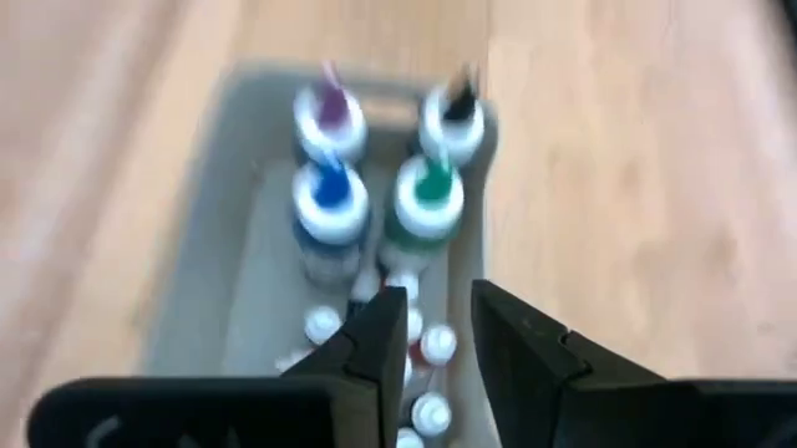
Along the camera's depth axis, is the tray near column 237, row 298 closer or farther than the small bottle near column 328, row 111?
[a] farther
[b] closer
=> a
Which direction in the image, down or up, should the small bottle be moved toward the tray near column 237, row 298?
[a] up
[b] down
=> b
Which sideways direction should the gripper take to stay clear of the small bottle?
[a] left
[b] right
=> b
fingertips to the left of the tray near column 237, row 298?
[a] No
[b] Yes
=> a
